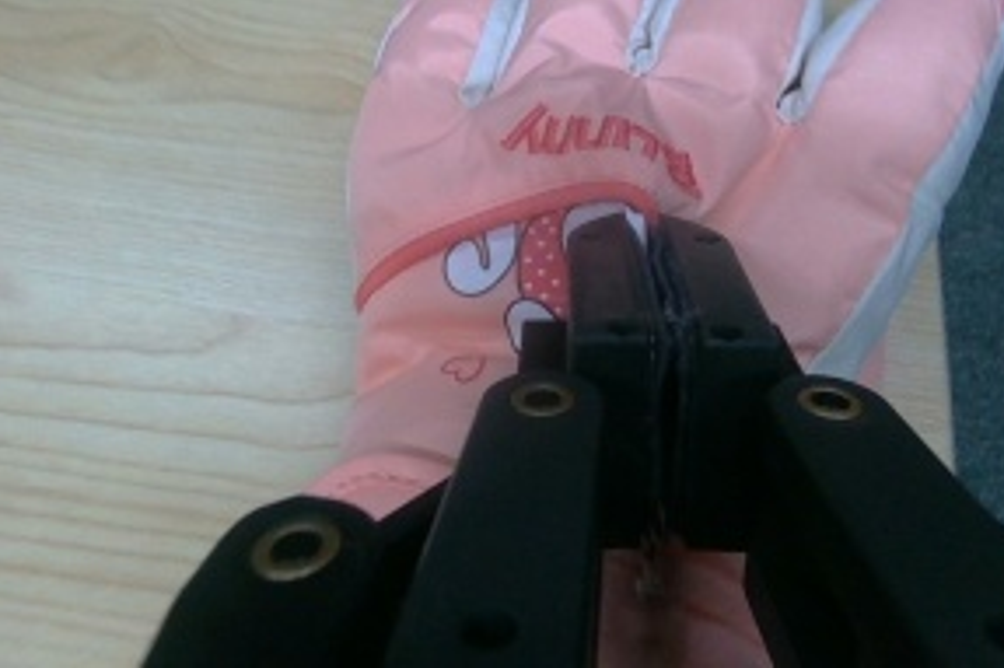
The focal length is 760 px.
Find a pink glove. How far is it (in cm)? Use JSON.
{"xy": [613, 75], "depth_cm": 14.4}
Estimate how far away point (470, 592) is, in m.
0.05
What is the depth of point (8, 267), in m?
0.15
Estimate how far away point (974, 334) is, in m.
0.84
